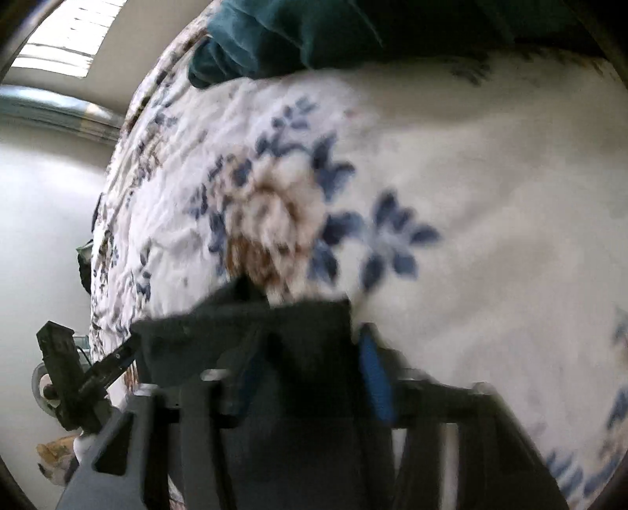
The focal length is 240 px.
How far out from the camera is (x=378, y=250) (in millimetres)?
131

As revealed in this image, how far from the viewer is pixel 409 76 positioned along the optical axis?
120mm

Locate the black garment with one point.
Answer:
(306, 334)

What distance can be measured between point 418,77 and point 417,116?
3.8 centimetres

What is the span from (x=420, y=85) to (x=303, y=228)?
0.13 metres

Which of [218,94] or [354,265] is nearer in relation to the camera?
[354,265]

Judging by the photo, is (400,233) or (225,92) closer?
(400,233)

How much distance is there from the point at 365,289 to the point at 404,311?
2.6cm

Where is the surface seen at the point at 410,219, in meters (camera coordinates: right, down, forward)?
(0.053, -0.025, 0.121)

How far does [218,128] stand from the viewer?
23.0 cm

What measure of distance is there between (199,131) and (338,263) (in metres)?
0.26

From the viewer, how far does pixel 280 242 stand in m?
0.17

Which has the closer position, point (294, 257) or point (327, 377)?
point (327, 377)

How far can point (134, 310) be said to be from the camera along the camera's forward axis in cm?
31.3

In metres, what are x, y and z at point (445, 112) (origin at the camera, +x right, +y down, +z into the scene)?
(0.081, -0.094, 0.108)

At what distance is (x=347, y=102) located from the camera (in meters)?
0.14

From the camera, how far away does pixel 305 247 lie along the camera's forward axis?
0.519 feet

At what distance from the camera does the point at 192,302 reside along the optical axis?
22.5 centimetres
